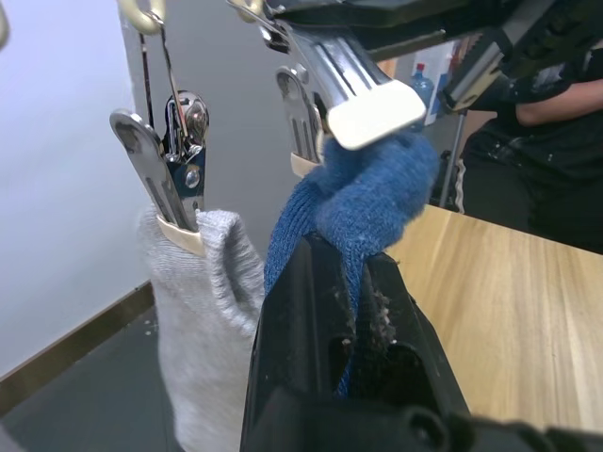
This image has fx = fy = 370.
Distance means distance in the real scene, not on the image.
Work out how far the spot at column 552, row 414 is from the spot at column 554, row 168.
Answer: I'd say 876 millimetres.
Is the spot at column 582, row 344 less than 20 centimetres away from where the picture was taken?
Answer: no
